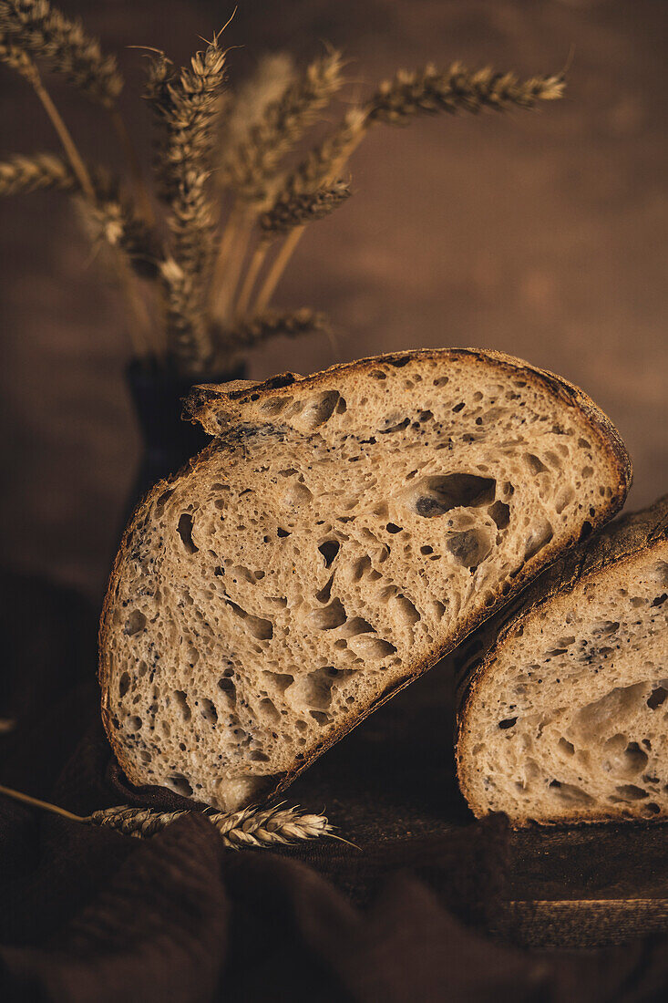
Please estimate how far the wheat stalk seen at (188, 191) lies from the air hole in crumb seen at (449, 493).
14.6 cm

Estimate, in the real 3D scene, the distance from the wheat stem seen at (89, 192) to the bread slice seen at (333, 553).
17.6 cm

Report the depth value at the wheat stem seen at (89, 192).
44.3 cm

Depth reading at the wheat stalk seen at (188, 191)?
41.3 cm

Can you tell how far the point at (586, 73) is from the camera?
57.0 cm

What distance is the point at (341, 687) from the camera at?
38.7 cm

